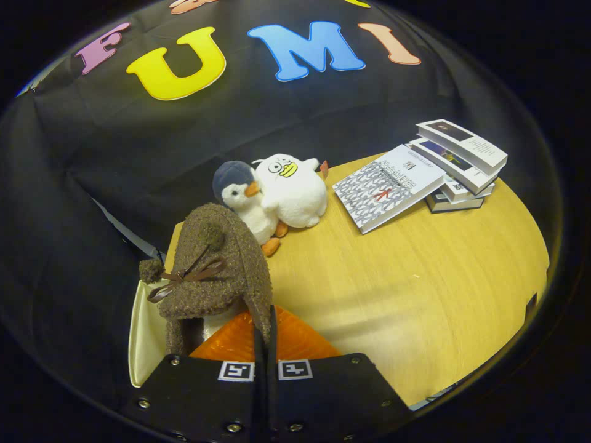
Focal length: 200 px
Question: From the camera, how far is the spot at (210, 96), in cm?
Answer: 47.2

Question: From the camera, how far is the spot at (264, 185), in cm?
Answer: 41.4

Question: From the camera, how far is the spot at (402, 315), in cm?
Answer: 28.3

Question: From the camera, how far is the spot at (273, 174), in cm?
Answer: 41.7

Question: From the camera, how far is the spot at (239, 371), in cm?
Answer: 5.9

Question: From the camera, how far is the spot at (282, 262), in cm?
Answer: 43.7

